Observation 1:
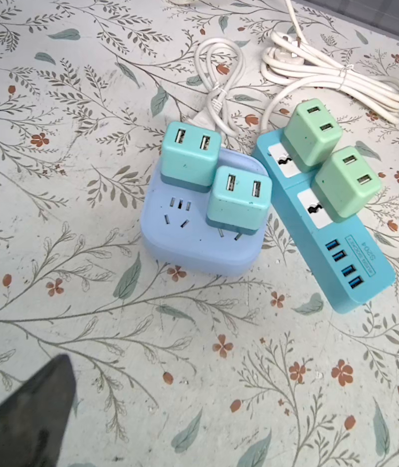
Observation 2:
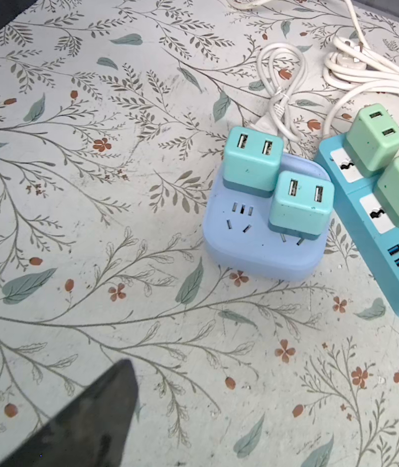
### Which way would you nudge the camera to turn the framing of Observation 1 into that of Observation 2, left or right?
Left.

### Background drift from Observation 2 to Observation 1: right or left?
Left.

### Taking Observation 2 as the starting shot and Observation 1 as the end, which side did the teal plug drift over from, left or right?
Right.

